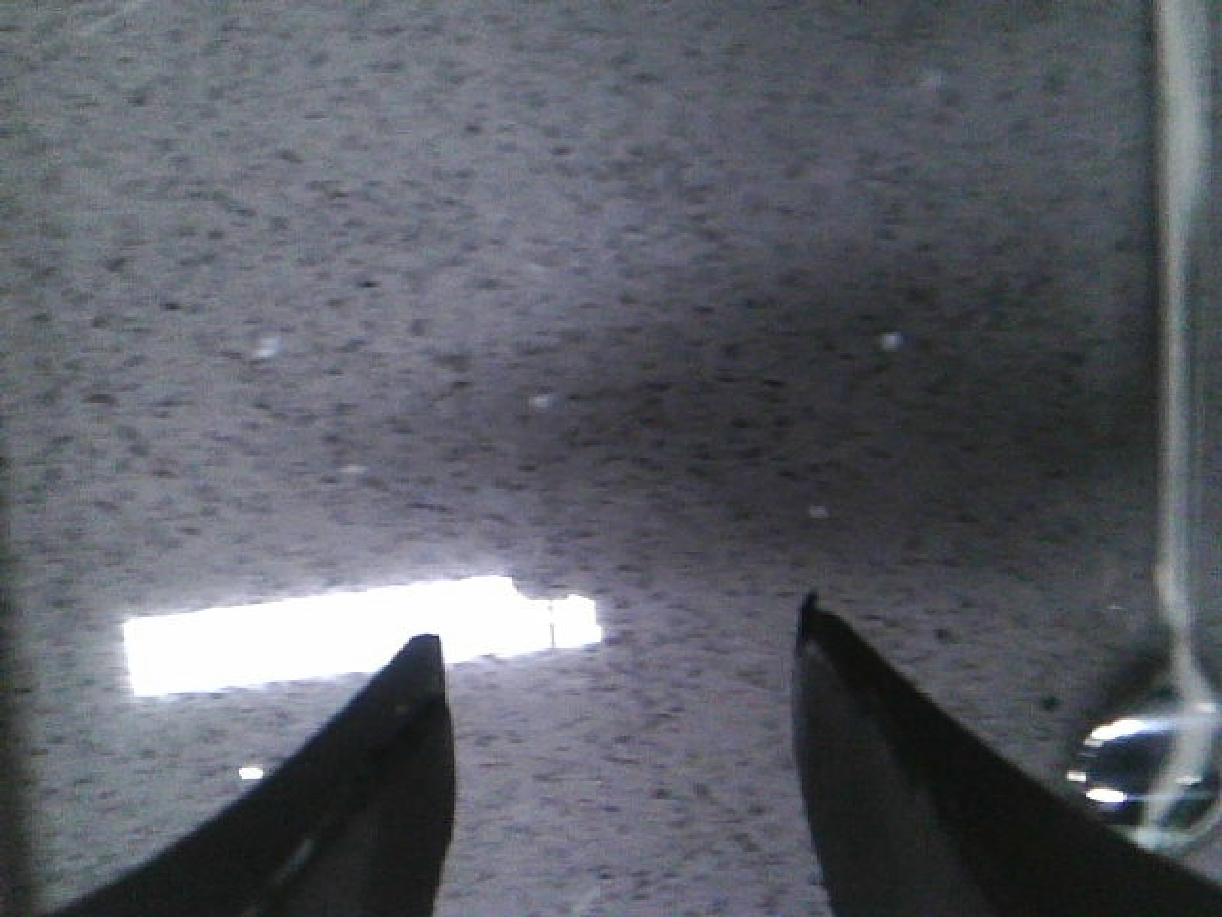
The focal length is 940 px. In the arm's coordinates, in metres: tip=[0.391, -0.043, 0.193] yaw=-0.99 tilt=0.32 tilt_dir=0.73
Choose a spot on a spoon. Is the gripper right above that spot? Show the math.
Spoon: at (1148, 772)
Where the gripper would land: (644, 571)
Error right in the image ≈ 0.104 m
Error up in the image ≈ -0.044 m
Image right, in the arm's axes = (cos(yaw), sin(yaw)) = (cos(-0.99), sin(-0.99)) = (0.549, -0.836)
Image up, in the arm's axes = (-sin(yaw), cos(yaw)) = (0.836, 0.549)
Move = error right × image right + error up × image up = 0.104 × (0.549, -0.836) + (-0.044) × (0.836, 0.549) = (0.020, -0.111) m
Goal = tip + move = (0.391, -0.043) + (0.020, -0.111) = (0.411, -0.154) m
Length of the move = √(0.020² + (-0.111)²) = 0.113 m
Lined up (within 0.02 m)? 0.113 ≥ 0.02, so no
